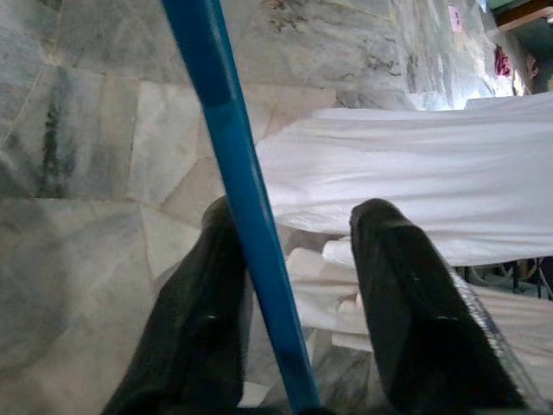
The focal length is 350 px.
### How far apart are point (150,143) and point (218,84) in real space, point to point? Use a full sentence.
Point (150,143) and point (218,84) are 80.3 cm apart.

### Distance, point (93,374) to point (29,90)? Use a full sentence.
Between point (93,374) and point (29,90), the distance is 57.5 cm.

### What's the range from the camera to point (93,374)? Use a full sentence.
Along the camera's viewing axis, point (93,374) is 71.8 cm out.

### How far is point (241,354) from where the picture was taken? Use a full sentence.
The estimated depth of point (241,354) from the camera is 6.7 cm.

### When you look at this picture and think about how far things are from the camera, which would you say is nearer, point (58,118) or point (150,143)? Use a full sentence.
Looking at point (58,118) and point (150,143), the camera sits closer to point (58,118).

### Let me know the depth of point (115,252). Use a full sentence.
Seen from the camera, point (115,252) lies at a depth of 74.7 cm.

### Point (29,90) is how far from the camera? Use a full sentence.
Point (29,90) appears at a camera distance of 66.8 cm.

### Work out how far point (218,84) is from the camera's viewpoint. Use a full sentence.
Point (218,84) appears at a camera distance of 6.1 cm.

